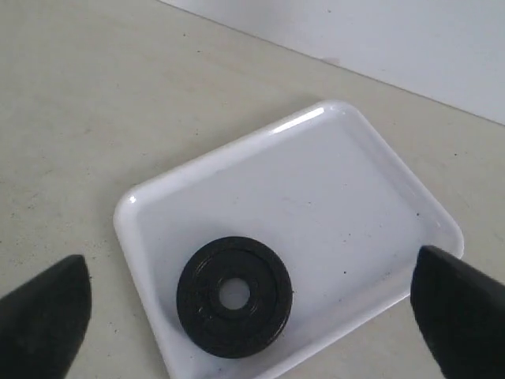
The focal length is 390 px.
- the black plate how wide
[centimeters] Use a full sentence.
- The black plate has a width of 9.5 cm.
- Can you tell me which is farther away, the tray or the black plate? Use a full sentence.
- Of the tray and the black plate, the one with the larger depth is the tray.
